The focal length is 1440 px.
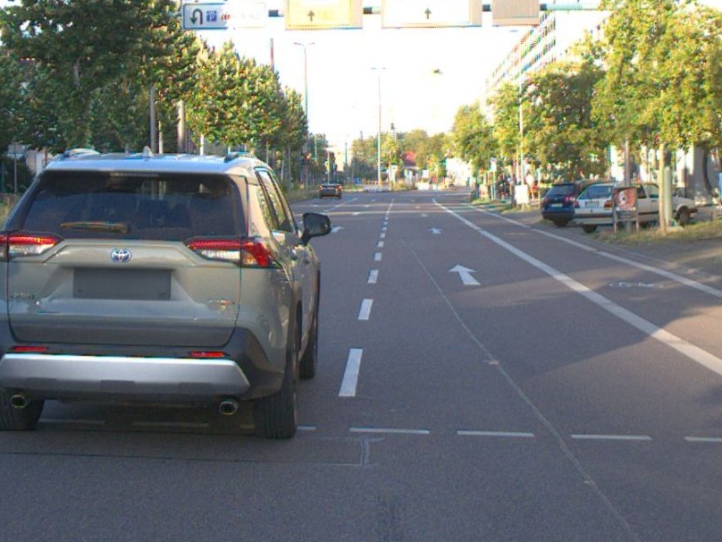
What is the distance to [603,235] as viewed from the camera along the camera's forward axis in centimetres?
4036

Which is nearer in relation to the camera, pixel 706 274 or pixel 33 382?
pixel 33 382

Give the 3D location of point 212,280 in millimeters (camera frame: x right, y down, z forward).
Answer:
(-770, 46, 7443)

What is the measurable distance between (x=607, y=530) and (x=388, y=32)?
3379 cm

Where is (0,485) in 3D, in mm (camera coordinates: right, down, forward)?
(-1900, 1074, 7607)

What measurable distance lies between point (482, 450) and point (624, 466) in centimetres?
89

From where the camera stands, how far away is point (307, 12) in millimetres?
39882

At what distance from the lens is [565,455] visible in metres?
8.81

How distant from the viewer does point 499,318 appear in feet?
57.8

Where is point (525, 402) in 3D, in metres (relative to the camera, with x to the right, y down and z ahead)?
(1.24, 0.93, 11.04)

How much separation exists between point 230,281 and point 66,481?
4.45 feet

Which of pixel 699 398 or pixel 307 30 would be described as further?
pixel 307 30

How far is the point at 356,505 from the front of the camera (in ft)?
24.1

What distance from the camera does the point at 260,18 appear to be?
39895mm

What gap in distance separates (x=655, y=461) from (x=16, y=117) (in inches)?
2848

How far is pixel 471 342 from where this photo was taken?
14.9 meters

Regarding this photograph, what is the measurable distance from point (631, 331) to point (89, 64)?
14.5 meters

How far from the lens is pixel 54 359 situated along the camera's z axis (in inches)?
289

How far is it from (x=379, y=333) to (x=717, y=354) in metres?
3.59

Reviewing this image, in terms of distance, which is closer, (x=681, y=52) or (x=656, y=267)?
(x=656, y=267)

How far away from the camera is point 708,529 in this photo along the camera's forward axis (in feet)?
23.0

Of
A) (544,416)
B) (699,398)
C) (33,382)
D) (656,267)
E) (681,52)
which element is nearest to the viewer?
(33,382)

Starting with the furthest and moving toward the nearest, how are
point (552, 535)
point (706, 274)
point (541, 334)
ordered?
point (706, 274)
point (541, 334)
point (552, 535)
